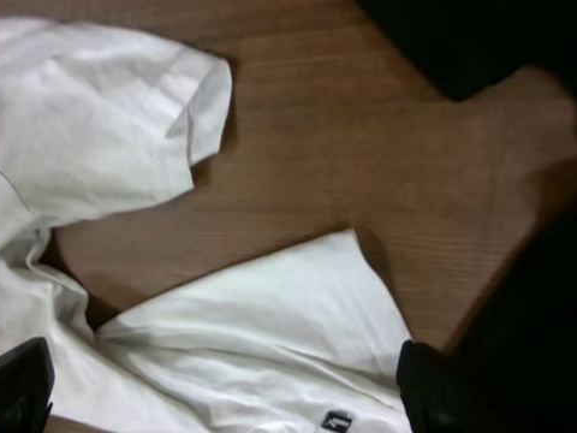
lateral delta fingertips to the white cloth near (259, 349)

For the white cloth near (259, 349): 0.017 m to the right.

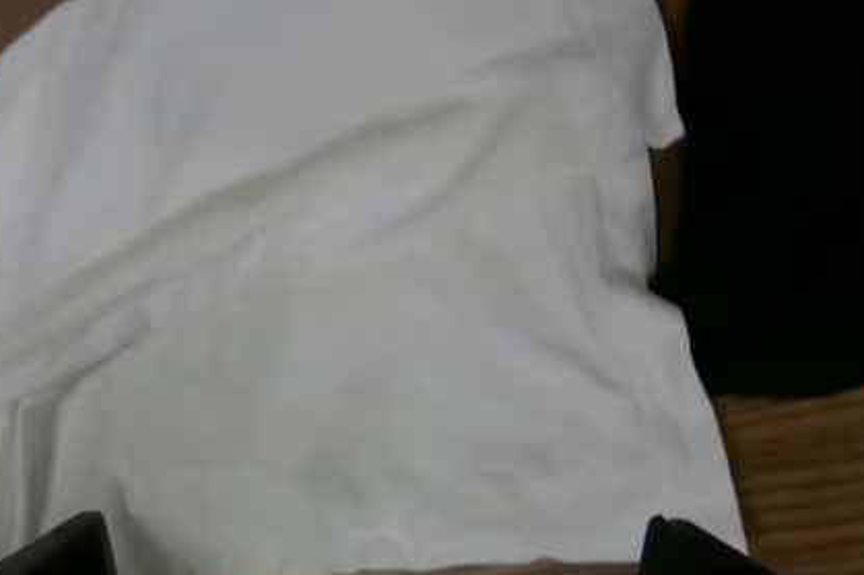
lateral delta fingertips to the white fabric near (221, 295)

For the white fabric near (221, 295): 0.084 m to the left.

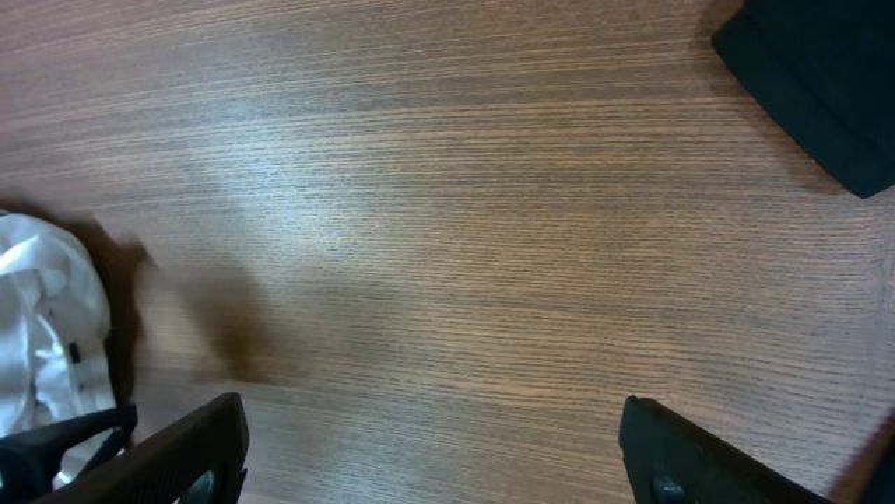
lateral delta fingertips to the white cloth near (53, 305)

For the white cloth near (53, 305): 0.233 m to the left.

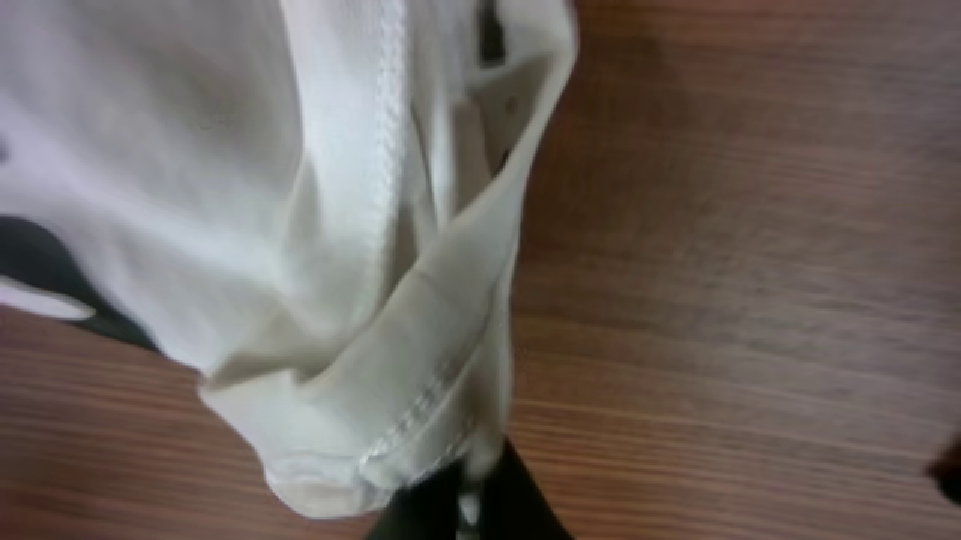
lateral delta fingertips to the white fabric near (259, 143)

For the white fabric near (259, 143): 0.062 m to the left.

